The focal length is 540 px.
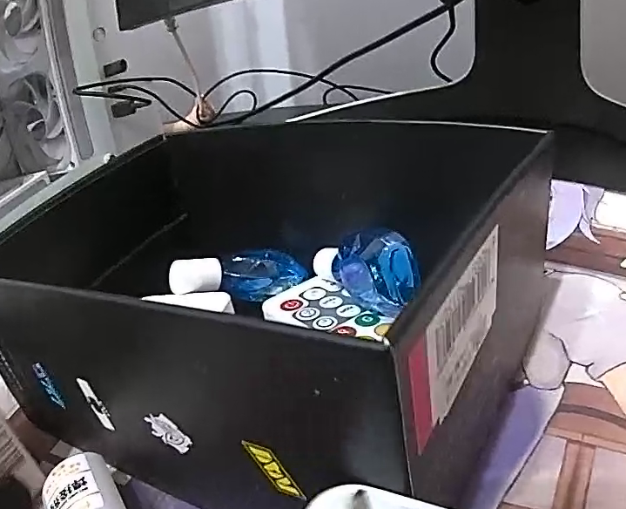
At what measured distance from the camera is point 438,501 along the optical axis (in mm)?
100

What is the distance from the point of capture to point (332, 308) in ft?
0.645

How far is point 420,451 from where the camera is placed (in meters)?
0.086

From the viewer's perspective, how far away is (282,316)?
0.642ft

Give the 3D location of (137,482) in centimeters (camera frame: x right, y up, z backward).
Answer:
(-6.0, -6.7, -15.5)

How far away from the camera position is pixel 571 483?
4.70 inches

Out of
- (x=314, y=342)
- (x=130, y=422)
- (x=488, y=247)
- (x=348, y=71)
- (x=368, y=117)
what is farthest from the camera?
(x=348, y=71)

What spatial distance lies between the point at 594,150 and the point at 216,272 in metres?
0.296

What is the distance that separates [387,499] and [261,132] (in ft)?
0.528

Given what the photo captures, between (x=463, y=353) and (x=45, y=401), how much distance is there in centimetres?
14.2

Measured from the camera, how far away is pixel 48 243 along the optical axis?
0.198m

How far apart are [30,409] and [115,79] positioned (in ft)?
1.282

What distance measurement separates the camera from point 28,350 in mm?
148

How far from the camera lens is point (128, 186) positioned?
230 millimetres

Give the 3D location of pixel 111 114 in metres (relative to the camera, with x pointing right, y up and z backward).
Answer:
(-0.204, 0.149, -0.499)

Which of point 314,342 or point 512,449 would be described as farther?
point 512,449

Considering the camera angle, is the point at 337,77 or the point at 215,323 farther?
the point at 337,77

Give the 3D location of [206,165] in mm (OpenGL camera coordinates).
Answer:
(-48, 41, -235)

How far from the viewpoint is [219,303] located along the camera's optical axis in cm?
18.8

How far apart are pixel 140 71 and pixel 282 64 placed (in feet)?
0.672

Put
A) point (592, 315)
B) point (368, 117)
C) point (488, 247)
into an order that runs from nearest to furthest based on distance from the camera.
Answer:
point (488, 247), point (592, 315), point (368, 117)

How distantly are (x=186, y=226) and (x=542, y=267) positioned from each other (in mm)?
165
